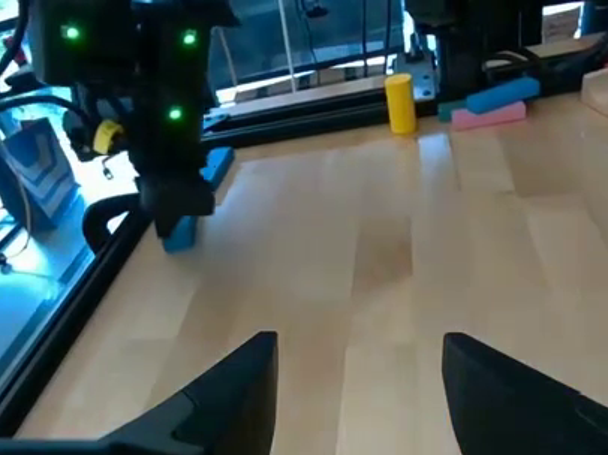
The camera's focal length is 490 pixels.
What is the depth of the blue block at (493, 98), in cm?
51.6
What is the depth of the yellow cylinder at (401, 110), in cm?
54.0
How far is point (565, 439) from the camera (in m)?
0.06
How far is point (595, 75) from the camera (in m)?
0.49
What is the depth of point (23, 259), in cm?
238.2
